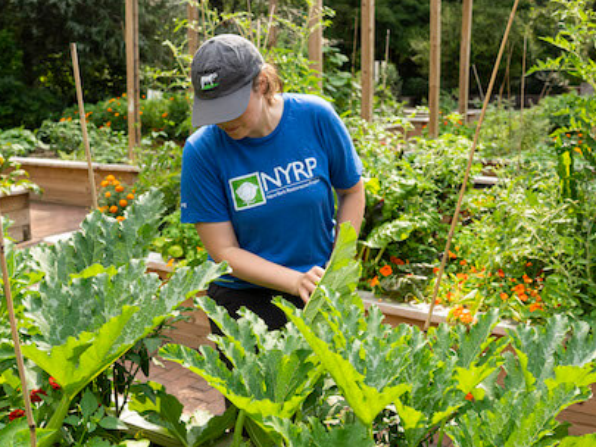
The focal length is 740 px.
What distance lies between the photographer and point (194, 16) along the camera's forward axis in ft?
25.2

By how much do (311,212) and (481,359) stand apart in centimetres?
97

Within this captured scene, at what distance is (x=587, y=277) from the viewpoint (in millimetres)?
3029

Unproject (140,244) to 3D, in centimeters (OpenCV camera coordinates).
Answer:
(-37, 5, 169)

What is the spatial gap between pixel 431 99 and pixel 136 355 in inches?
289

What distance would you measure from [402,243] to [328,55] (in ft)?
13.7

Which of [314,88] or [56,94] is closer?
[314,88]

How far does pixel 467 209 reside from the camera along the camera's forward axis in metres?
4.22

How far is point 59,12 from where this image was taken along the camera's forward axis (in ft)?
46.7

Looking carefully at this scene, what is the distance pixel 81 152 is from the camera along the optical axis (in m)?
8.41

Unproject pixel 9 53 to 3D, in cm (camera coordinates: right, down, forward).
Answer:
(-586, -346, 1447)

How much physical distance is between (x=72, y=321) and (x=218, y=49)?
0.89 meters

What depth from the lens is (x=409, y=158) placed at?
15.8 feet

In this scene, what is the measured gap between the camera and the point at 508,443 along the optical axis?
102 cm

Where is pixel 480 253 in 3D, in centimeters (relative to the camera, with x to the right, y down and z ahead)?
(90, 15, 375)

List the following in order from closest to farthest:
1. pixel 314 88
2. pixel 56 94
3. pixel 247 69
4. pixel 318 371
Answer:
pixel 318 371, pixel 247 69, pixel 314 88, pixel 56 94

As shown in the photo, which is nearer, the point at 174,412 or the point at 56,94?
the point at 174,412

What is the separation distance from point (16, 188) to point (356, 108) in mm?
3271

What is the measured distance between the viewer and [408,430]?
43.3 inches

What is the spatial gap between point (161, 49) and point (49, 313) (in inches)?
569

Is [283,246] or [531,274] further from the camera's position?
[531,274]

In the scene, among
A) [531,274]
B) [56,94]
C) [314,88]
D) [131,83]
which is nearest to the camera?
[531,274]

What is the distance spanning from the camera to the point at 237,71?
187 centimetres
